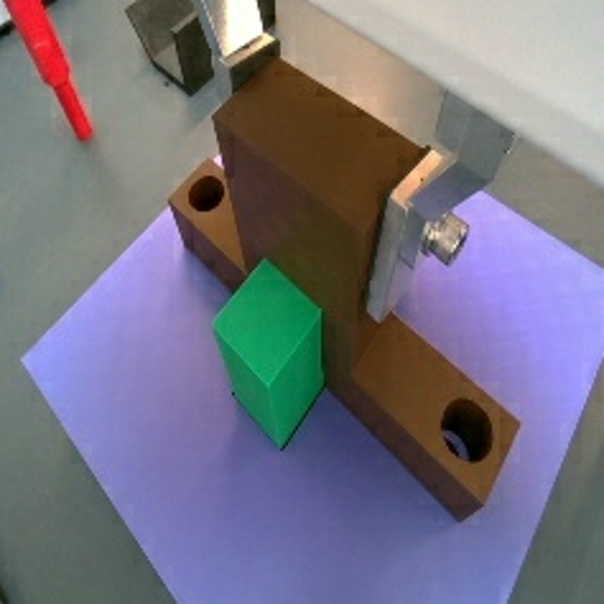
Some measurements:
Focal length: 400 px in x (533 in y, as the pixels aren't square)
(1) What is the direct line distance between the spot at (439, 6) and the spot at (546, 194)? I need it in millimeters.
Solution: 299 mm
(2) What is the direct line distance between the spot at (16, 569) and the spot at (592, 516)? I need it in millimeters.
Solution: 317 mm
(3) What is the direct line distance between the spot at (75, 579) and the spot at (312, 143)? I need it in millimeters.
Solution: 215 mm
(4) Can you see whether the spot at (312, 143) or the spot at (286, 493) is farther from the camera?
Solution: The spot at (286, 493)
(5) How much farther into the scene does the spot at (75, 579) lie than the spot at (439, 6)? I need it in millimeters.
Solution: 149 mm
(6) Which is closest to the camera between the spot at (16, 569) and the spot at (546, 194)?
Solution: The spot at (16, 569)
(7) Tell me how far into the scene the spot at (592, 516) sits, measured from the camera. I need it in millimeters.
Solution: 219 mm
